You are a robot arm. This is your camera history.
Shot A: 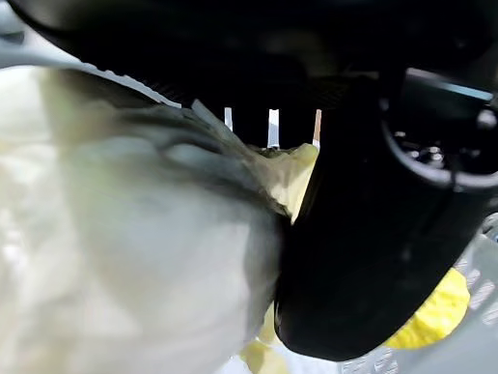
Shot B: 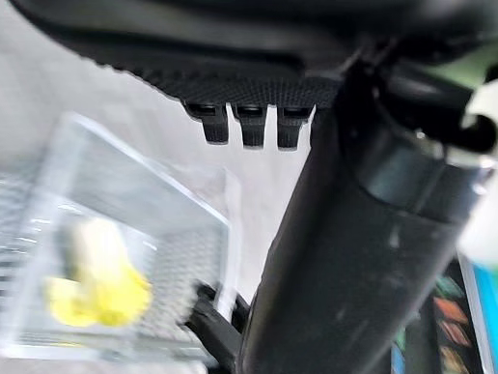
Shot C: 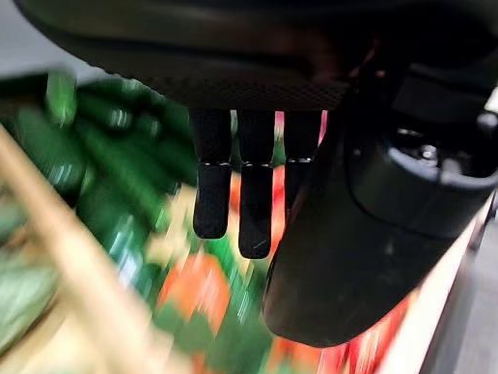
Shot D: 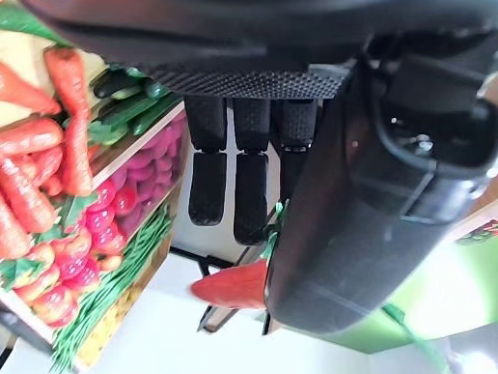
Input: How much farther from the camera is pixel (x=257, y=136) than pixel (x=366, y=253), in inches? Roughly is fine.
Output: 3 inches.
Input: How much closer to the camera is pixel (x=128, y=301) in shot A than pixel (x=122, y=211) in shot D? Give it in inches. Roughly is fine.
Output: 26 inches.
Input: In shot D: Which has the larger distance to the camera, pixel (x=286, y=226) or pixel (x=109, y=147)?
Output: Pixel (x=109, y=147).
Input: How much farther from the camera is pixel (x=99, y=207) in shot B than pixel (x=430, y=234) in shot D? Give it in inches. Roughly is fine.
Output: 24 inches.
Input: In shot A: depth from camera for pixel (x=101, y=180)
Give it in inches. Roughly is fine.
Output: 3 inches.
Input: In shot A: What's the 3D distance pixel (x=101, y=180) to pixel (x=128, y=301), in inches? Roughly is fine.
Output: 1 inch.
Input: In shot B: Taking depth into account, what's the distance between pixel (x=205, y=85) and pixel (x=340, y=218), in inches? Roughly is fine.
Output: 2 inches.
